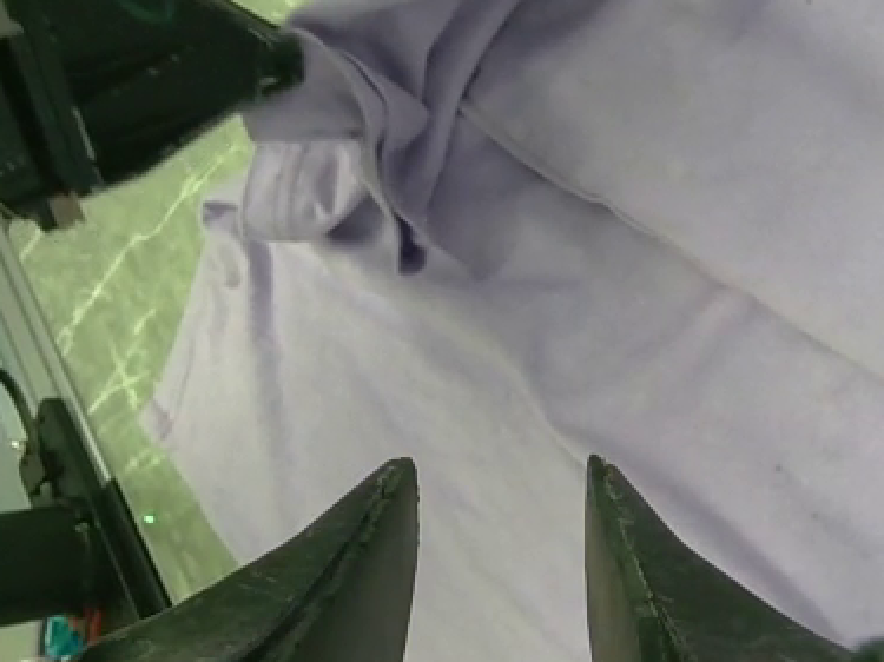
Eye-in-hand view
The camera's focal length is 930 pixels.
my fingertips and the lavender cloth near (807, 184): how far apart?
13.9 cm
